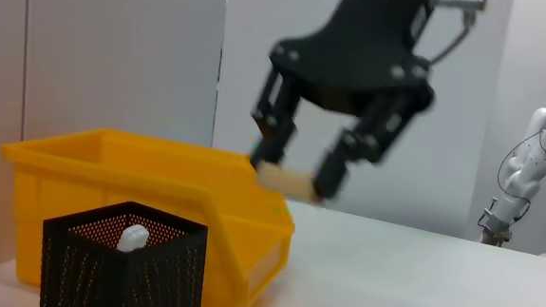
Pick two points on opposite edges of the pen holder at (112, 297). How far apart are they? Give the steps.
True size ≈ 9.6 cm
Endpoints: (41, 294), (201, 301)
Size in the image = √((201 − 41)² + (301 − 294)²) = 160 px
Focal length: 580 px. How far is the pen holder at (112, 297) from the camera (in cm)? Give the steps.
Depth = focal length × true size / size in the image = 580 × 9.6 / 160 = 34.8 cm
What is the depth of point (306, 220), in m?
0.780
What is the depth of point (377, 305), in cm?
54.8
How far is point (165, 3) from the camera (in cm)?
71.0
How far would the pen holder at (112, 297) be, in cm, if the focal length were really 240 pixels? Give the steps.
Depth = focal length × true size / size in the image = 240 × 9.6 / 160 = 14.4 cm
